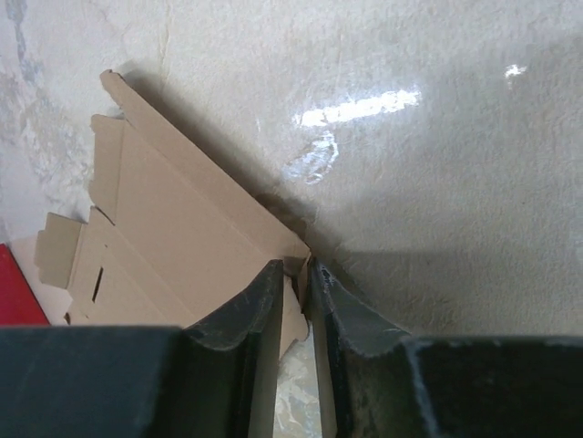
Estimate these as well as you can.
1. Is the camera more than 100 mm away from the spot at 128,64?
Yes.
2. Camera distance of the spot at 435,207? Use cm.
I'd say 11.8 cm.
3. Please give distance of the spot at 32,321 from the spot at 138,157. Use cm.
Somewhere around 28.2 cm.
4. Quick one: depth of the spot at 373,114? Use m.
About 0.121 m from the camera.
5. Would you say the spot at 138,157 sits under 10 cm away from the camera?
No.
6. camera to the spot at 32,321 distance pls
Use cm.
Depth: 35.8 cm.
